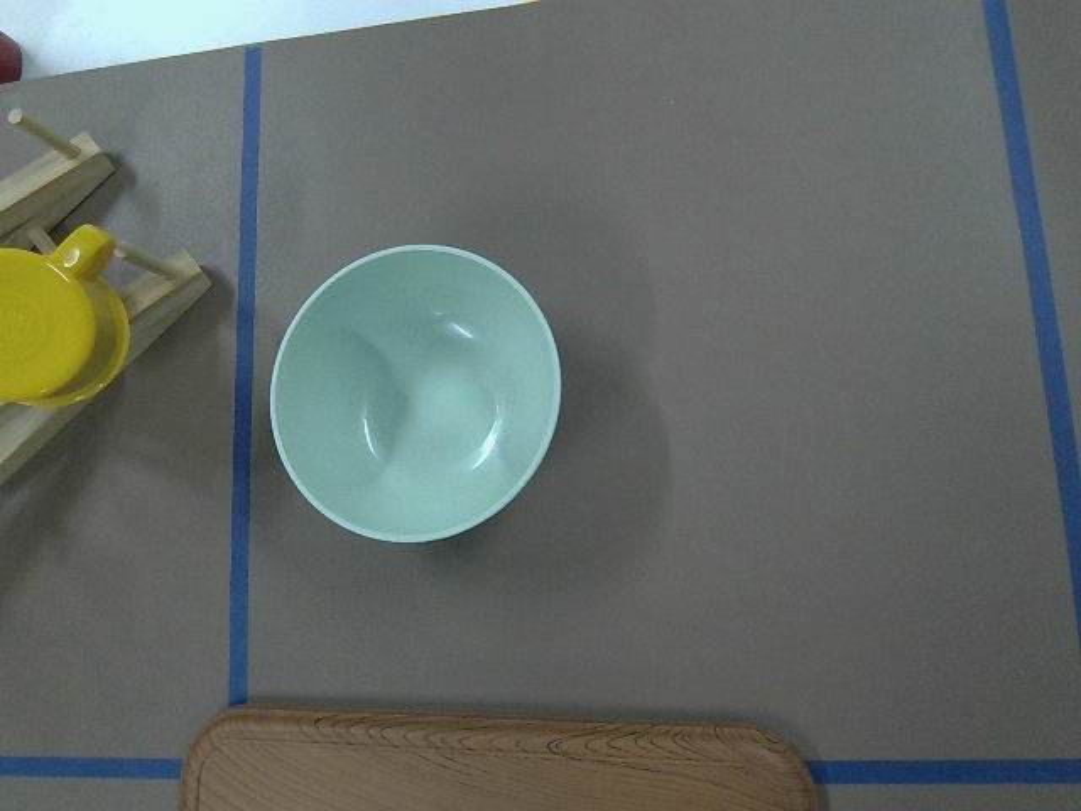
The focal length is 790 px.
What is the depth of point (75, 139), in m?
0.453
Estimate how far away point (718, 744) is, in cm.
34.9
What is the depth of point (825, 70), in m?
0.401
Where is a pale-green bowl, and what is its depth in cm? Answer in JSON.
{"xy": [414, 391], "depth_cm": 40.3}
